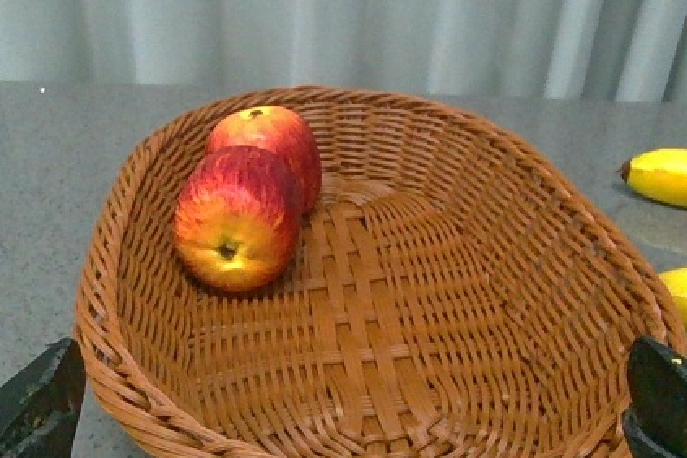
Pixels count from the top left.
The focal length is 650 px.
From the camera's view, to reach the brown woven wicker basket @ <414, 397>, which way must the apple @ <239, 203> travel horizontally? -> right
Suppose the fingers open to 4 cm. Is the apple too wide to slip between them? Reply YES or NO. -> YES
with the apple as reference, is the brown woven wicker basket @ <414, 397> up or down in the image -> down
